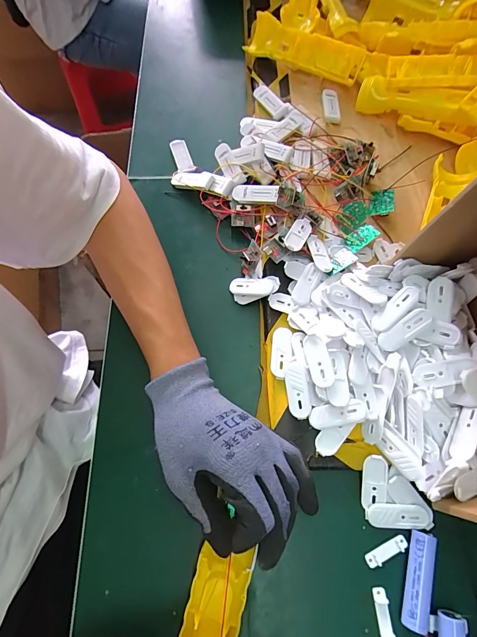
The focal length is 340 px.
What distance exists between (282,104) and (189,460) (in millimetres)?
411

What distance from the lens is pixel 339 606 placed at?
0.272 metres

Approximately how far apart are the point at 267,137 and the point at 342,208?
0.124 meters

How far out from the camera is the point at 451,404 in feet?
0.913

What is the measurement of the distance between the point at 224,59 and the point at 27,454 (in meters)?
0.576

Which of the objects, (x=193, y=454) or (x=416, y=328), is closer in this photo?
(x=193, y=454)

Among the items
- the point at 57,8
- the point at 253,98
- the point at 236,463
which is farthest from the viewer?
the point at 57,8

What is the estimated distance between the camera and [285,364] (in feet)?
1.042

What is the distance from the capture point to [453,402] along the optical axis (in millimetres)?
276

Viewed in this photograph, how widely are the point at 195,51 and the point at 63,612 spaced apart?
2.526 feet

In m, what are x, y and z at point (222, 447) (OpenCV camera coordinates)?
(-0.011, 0.092, 0.244)

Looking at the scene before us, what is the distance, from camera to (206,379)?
300 mm

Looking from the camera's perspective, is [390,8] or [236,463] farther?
[390,8]

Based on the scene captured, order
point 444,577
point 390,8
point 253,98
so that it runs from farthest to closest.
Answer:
point 253,98, point 390,8, point 444,577

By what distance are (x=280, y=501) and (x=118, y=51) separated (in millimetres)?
1044

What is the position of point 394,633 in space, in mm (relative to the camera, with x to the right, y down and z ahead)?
(118, 238, 259)

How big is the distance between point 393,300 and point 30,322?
12.85 inches

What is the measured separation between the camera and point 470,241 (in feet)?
0.883

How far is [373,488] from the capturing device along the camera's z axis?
290mm

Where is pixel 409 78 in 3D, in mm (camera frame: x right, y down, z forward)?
(192, -269, 384)

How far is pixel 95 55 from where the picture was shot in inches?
34.61

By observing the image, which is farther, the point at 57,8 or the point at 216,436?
the point at 57,8

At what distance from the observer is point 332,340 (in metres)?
0.307
